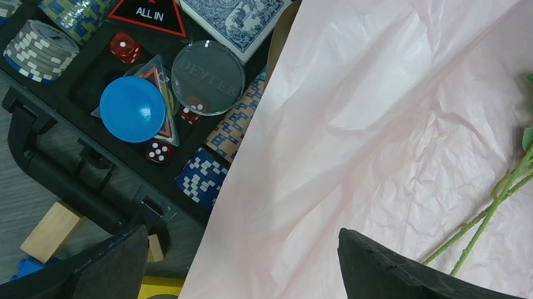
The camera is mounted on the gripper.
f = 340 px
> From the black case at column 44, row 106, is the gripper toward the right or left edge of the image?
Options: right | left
right
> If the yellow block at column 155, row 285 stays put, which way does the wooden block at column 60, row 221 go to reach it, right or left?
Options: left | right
right
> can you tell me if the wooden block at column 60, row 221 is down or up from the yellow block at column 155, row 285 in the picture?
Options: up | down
up
